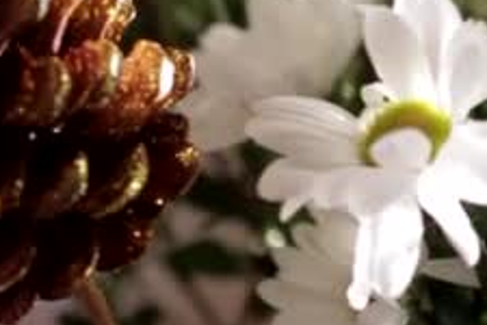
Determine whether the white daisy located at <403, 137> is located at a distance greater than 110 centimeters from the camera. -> nope
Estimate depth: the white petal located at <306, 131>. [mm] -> 481
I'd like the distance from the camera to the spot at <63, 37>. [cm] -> 47.1
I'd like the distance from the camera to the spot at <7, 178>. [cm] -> 46.6
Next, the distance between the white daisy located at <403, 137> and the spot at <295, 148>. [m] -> 0.030
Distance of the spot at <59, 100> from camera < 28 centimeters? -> nope
